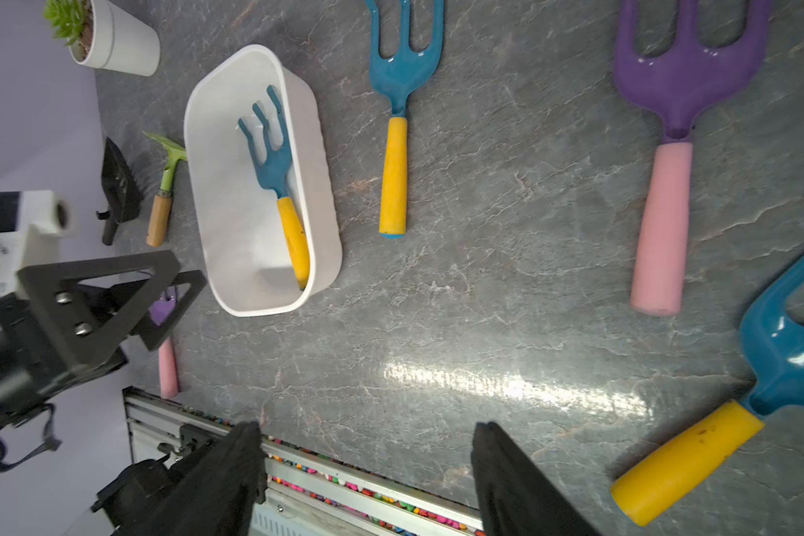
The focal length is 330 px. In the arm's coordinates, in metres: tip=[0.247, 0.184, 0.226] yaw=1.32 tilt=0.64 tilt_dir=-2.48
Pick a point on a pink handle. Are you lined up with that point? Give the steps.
Pink handle: at (663, 234)
Where the gripper would land if lowered vertically: (492, 302)
Offset right in the image ≈ 0.102 m
Offset up in the image ≈ 0.056 m
Image right, in the arm's axes = (cos(yaw), sin(yaw)) = (cos(1.32), sin(1.32)) = (0.248, 0.969)
Image up, in the arm's axes = (-sin(yaw), cos(yaw)) = (-0.969, 0.248)
Move = offset right × image right + offset up × image up = 0.102 × (0.248, 0.969) + 0.056 × (-0.969, 0.248) = (-0.029, 0.113) m
Target = tip + move = (0.247, 0.184) + (-0.029, 0.113) = (0.218, 0.297) m
Distance to move = √((-0.029)² + 0.113²) = 0.117 m
Lined up (within 0.02 m)? 0.117 ≥ 0.02, so no
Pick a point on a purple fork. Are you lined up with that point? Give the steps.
Purple fork: at (679, 82)
Where the gripper would land if lowered vertically: (492, 302)
Offset right in the image ≈ 0.107 m
Offset up in the image ≈ 0.145 m
Image right, in the arm's axes = (cos(yaw), sin(yaw)) = (cos(1.32), sin(1.32)) = (0.248, 0.969)
Image up, in the arm's axes = (-sin(yaw), cos(yaw)) = (-0.969, 0.248)
Move = offset right × image right + offset up × image up = 0.107 × (0.248, 0.969) + 0.145 × (-0.969, 0.248) = (-0.114, 0.140) m
Target = tip + move = (0.247, 0.184) + (-0.114, 0.140) = (0.133, 0.324) m
Distance to move = √((-0.114)² + 0.140²) = 0.181 m
Lined up (within 0.02 m)? 0.181 ≥ 0.02, so no
